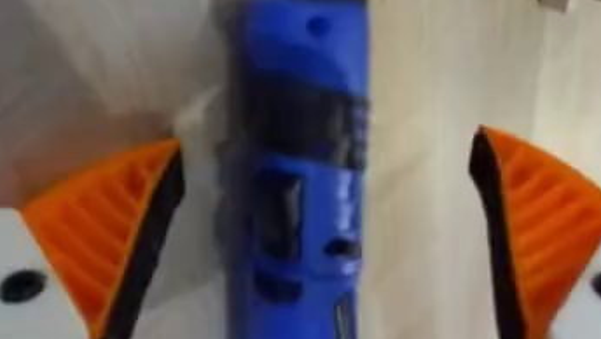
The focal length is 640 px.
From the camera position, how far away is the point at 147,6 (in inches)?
6.90

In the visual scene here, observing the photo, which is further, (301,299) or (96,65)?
(301,299)

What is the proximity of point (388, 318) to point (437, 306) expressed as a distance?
5.2 cm

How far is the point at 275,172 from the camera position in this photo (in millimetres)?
192

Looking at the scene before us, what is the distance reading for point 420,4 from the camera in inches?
10.05

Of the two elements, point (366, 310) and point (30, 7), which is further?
point (366, 310)

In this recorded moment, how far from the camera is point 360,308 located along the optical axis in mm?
337

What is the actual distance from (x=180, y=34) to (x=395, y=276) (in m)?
0.206

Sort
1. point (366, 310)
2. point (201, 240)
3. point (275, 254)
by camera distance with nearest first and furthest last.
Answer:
1. point (275, 254)
2. point (201, 240)
3. point (366, 310)

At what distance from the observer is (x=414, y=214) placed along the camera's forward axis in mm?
330

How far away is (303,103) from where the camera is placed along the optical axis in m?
0.180

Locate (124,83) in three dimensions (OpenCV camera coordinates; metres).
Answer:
(-0.050, -0.025, 0.182)

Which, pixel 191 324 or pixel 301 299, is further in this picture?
pixel 191 324

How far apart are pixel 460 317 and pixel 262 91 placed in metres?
0.301

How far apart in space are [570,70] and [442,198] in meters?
0.120

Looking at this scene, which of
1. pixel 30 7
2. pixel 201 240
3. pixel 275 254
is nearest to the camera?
pixel 30 7

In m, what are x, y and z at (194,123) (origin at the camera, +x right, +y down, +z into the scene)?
(-0.034, -0.015, 0.206)

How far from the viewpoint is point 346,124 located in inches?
7.43

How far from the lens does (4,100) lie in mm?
161

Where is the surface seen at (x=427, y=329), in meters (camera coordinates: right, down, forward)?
(0.078, 0.098, 0.404)

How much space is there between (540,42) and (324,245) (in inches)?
7.97

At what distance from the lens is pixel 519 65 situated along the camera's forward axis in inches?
13.19

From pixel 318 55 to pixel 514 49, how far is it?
0.188m
